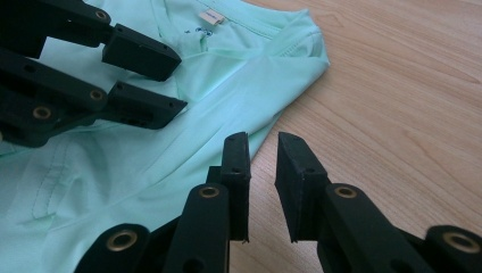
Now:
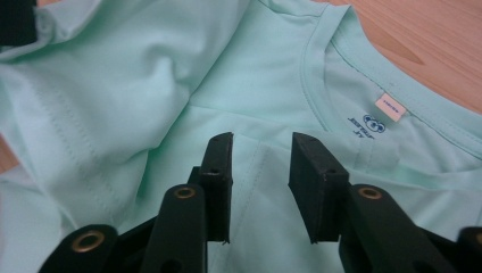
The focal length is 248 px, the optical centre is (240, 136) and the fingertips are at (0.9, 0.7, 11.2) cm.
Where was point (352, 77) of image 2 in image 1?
[185, 2]
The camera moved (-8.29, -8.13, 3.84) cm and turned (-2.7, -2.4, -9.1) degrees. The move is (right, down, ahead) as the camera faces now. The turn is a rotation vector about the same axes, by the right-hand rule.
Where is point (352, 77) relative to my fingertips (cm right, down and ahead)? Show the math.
Match in image 1: (185, 2)
Lens distortion: small
Without the rotation = (185, 2) rotated by (2.7, 2.4, 9.1) degrees = (218, -19)
Shift in x = 218 - 352 = -134 px
Pixels from centre = 218 - 240 = -22 px
Depth = (focal length * move right - pixels from centre * move ahead) / shift = (248 * (-8.29) - (-22) * 3.84) / (-134) = (-2055.92 - (-84.48)) / (-134) = -1971.44 / (-134) = 14.7 cm
Right of the camera = (x - centre x) * depth / focal length = (352 - 240) * 14.7 / 248 = 6.6 cm
Down from the camera = (y - centre y) * depth / focal length = (77 - 136) * 14.7 / 248 = -3.5 cm
From the fingertips = (right, down, depth) - fingertips = (6.6, -3.5, 14.7) - (0.9, 0.7, 11.2) = (5.7, -4.2, 3.5) cm
Between the fingers? no
